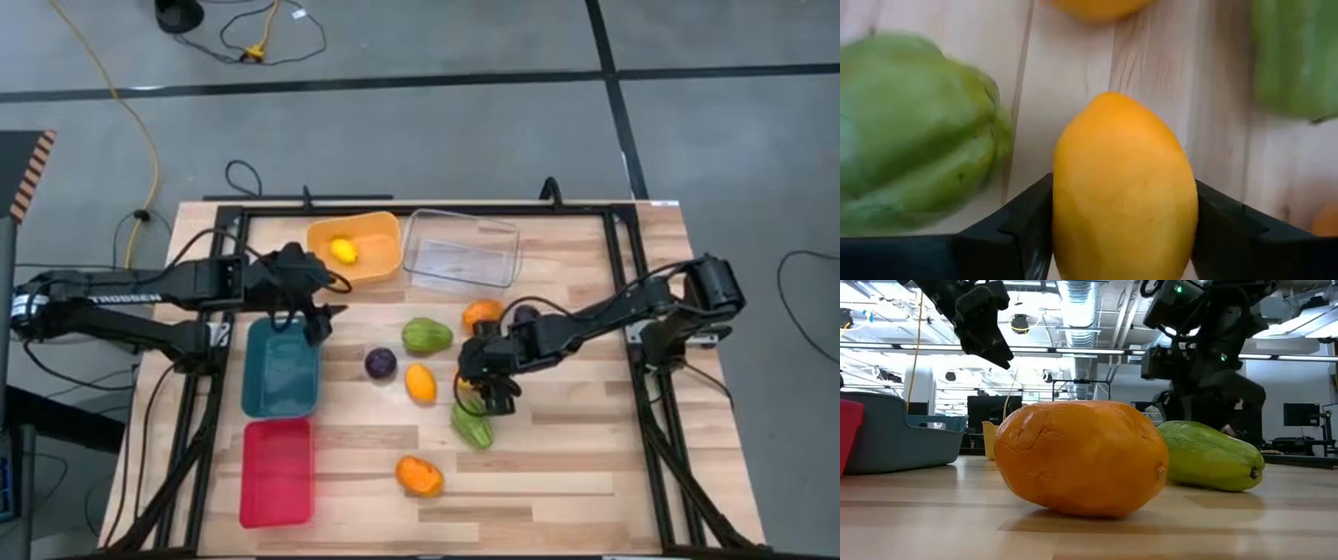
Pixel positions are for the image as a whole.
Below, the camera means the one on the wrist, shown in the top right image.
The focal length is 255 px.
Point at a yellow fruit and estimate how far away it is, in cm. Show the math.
Location: (1124, 179)
Edge pixels: (1053, 185), (1195, 185)
Span in the image = 1195 − 1053 = 142 px
Real span ≈ 4.6 cm
Depth = focal length × real span ÷ span in the image = 255 × 4.6 ÷ 142 = 8.3 cm
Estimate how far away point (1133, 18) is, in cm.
13.9
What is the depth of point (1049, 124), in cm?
13.2
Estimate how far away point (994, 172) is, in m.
0.10
